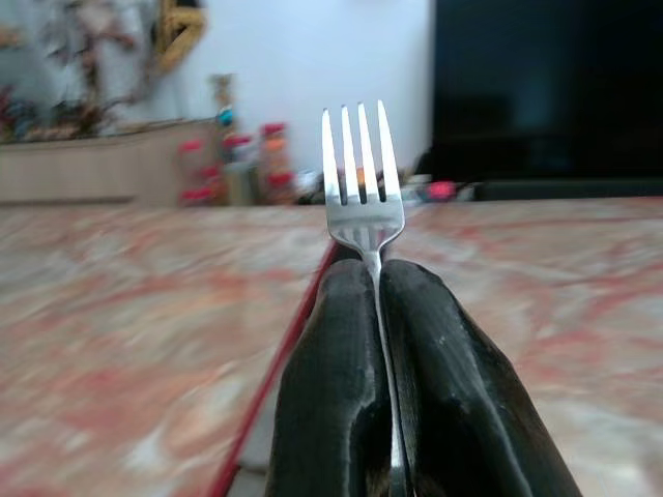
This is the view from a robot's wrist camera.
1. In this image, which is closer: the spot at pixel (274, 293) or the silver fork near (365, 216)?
the silver fork near (365, 216)
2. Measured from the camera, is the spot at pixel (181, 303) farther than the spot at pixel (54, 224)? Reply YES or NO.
NO
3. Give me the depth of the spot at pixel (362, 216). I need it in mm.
approx. 126 millimeters
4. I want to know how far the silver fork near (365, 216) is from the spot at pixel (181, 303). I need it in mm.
approx. 474 millimeters
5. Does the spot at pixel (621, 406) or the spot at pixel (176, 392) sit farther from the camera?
the spot at pixel (176, 392)
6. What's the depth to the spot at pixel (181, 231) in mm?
approx. 858 millimeters
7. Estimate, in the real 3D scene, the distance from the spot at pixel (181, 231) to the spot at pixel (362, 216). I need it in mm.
approx. 795 millimeters
